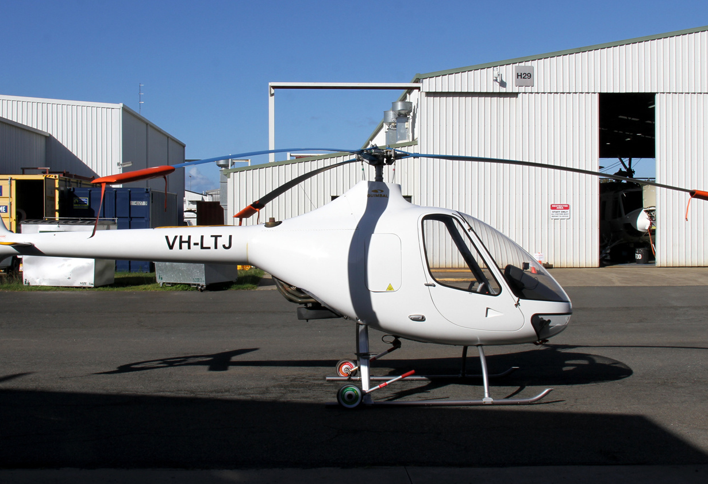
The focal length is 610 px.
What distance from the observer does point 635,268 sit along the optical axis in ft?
68.1

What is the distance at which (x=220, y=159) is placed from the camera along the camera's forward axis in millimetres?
5887

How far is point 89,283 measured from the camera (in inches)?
626

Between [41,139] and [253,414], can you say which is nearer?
[253,414]

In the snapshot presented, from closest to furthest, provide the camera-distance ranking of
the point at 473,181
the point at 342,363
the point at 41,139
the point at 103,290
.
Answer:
the point at 342,363 → the point at 103,290 → the point at 473,181 → the point at 41,139

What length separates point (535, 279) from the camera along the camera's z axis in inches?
252

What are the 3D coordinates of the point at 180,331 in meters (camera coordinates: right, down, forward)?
(-2.95, 1.53, 10.26)

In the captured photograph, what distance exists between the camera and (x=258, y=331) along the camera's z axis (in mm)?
10309

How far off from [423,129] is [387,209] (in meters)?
14.1

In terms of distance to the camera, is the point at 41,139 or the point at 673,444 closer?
the point at 673,444

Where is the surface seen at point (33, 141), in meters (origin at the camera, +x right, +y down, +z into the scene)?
(-13.40, -4.19, 25.08)

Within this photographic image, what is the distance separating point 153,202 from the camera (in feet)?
73.6

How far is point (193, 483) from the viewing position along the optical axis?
4245 mm

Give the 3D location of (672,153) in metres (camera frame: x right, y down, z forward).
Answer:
(10.64, -2.95, 20.67)

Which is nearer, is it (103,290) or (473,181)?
(103,290)

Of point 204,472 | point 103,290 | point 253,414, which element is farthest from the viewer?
point 103,290

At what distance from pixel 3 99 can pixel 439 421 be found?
27982mm

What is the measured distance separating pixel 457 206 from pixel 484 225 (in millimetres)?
13835

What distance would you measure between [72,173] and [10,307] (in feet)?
53.9

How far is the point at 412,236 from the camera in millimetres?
6315

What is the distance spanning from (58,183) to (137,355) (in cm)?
1387

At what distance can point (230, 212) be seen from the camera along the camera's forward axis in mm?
21269

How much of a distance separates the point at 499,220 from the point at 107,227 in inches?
482
